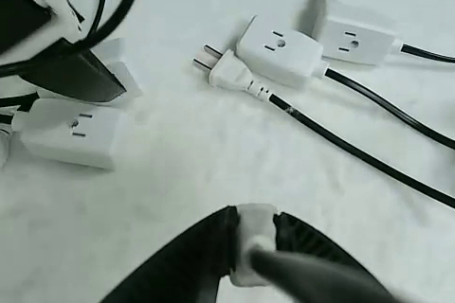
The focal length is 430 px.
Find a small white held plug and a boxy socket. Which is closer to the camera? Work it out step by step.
Small white held plug: pixel (250, 258), depth ≈ 11.3 cm
Boxy socket: pixel (277, 51), depth ≈ 25.9 cm
Compare the depths: 11.3 < 25.9
Answer: small white held plug
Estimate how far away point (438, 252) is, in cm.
24.5
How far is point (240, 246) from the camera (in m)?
0.118
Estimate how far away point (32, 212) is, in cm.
23.2
